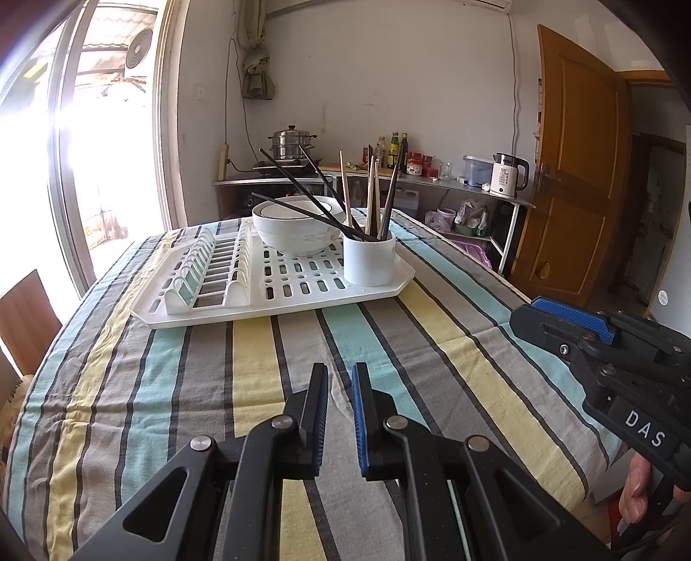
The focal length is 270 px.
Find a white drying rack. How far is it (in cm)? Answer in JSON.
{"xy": [210, 279], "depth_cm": 35.9}
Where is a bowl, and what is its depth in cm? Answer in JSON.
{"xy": [286, 230], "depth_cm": 36.2}
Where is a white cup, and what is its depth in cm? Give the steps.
Location: (368, 262)
Edges: (343, 260), (394, 259)
Apparent size = sqrt((394 - 343)**2 + (260 - 259)**2) = 51 px
Actual size ~ 6.4 cm
Depth = focal length * actual size / apparent size = 270 * 6.4 / 51 = 33.9 cm
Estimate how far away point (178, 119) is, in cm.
92.4
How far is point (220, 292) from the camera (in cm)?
32.1
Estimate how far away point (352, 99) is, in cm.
138.0
